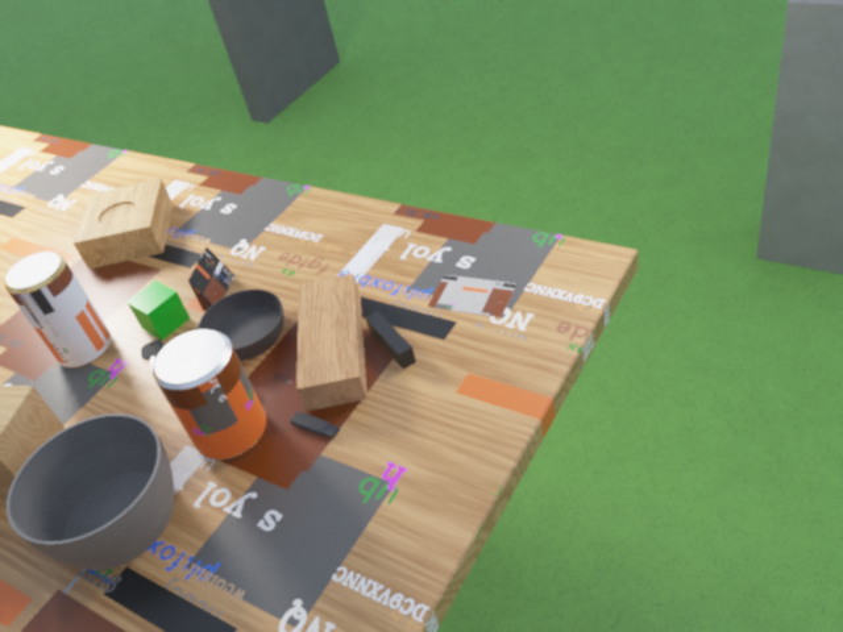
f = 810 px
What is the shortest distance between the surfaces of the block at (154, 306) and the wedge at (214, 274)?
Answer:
About 1.6 cm.
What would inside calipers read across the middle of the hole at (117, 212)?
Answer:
About 5.1 cm.
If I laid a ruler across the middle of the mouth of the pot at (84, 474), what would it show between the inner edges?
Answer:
About 13.1 cm.
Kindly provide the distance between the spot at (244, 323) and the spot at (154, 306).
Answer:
About 10.1 cm.
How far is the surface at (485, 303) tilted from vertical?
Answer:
About 90°.
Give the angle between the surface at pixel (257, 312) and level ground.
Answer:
About 3°.
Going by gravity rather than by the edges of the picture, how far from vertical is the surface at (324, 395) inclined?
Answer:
About 0°.
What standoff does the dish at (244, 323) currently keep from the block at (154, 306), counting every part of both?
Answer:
About 4.1 cm.
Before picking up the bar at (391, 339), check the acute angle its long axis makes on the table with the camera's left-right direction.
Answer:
About 58°.
